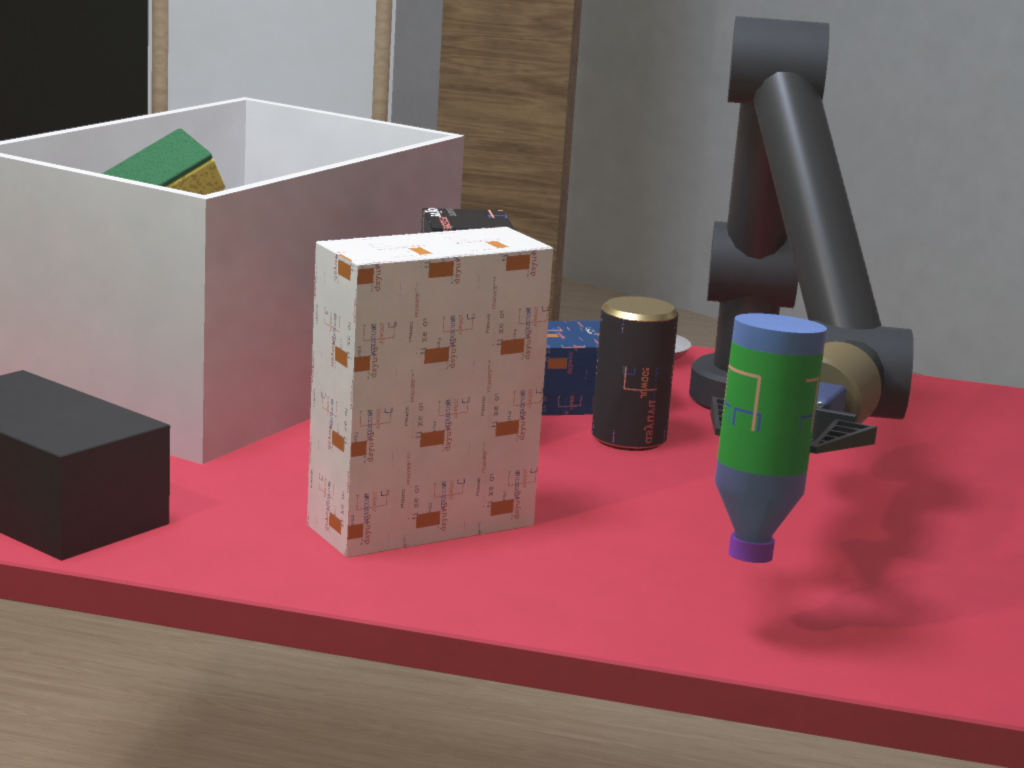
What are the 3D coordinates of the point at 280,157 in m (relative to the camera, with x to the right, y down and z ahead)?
(-0.230, -0.225, 1.907)

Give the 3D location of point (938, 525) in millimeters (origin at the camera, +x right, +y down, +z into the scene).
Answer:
(340, 113, 1528)

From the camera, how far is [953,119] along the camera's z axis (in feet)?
13.20

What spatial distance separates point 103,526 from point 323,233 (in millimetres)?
369

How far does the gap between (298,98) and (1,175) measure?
5.803 feet

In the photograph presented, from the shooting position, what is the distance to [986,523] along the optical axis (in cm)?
153.8

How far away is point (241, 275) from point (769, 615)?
0.51 meters

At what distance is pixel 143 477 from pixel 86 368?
229mm

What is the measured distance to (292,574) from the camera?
135.9cm

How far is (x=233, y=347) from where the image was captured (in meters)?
1.56

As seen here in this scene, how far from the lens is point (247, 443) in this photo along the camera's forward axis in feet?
5.26

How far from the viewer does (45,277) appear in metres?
1.59

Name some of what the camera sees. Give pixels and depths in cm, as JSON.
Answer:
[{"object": "bottle", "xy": [767, 426], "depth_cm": 124.4}]

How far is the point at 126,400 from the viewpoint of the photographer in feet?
5.19

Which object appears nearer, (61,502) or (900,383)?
(61,502)

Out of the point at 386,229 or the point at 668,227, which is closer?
the point at 386,229

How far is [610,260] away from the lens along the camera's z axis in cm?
469.4

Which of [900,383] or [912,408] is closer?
[900,383]
